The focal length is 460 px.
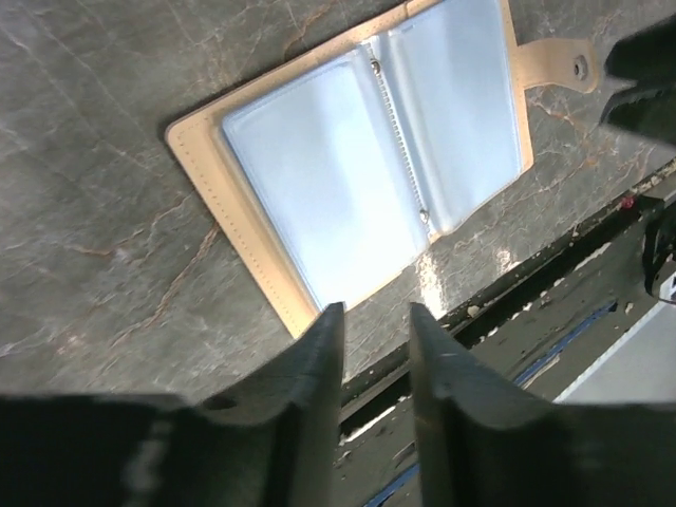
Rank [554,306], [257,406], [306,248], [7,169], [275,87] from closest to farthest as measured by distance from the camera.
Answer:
[257,406] → [7,169] → [275,87] → [306,248] → [554,306]

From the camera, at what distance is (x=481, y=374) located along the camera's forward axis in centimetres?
8.5

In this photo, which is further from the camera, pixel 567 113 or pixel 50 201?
pixel 567 113

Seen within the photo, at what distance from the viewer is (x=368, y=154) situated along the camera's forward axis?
0.184 meters

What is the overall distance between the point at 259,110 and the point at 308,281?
72mm

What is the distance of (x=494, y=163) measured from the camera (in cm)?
21.8

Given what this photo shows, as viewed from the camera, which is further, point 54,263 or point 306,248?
point 306,248

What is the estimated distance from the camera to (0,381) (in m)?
0.152

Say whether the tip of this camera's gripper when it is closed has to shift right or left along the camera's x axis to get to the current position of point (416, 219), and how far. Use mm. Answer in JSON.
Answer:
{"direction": "right", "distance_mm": 24}

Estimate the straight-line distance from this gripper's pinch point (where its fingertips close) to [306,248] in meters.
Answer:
0.049

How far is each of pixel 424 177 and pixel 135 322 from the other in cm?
12.8

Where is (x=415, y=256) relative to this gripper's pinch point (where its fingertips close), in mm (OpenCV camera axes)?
(25, -18, 69)

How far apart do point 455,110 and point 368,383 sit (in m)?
0.145

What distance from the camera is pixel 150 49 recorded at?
141 mm

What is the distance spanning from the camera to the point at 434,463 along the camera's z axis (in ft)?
0.261

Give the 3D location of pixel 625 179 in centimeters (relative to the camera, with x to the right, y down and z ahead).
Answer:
(20.5, -5.3, 30.7)

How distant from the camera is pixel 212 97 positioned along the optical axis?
155 mm

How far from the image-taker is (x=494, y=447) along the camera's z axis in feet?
0.143

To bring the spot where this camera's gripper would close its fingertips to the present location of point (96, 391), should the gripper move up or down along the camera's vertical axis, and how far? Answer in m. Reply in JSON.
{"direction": "down", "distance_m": 0.029}

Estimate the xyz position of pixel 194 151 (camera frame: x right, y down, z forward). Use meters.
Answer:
(-0.046, -0.033, 0.154)

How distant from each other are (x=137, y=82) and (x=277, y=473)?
12.9 cm

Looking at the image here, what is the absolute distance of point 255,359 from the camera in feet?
0.650

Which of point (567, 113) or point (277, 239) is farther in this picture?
point (567, 113)

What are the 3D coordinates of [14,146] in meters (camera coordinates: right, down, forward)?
(-0.088, -0.029, 0.134)

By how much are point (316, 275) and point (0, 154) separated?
0.355ft

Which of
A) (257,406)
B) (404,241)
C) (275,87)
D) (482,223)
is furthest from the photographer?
(482,223)

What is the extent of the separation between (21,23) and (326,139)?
91mm
